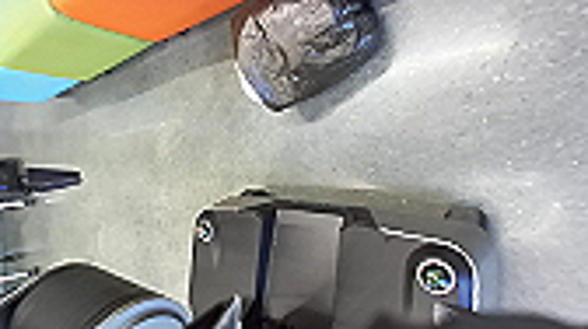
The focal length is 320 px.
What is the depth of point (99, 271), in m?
0.29
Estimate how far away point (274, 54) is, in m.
0.77
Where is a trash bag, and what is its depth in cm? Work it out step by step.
Pixel: (306, 40)
Endpoints: (239, 56), (369, 56)
Span in the image = 369 - 239 = 130 px
Physical span: about 32.0 cm
Distance = focal length * physical span / span in the image = 320 * 32.0 / 130 = 78.8 cm
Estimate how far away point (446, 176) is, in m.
0.73
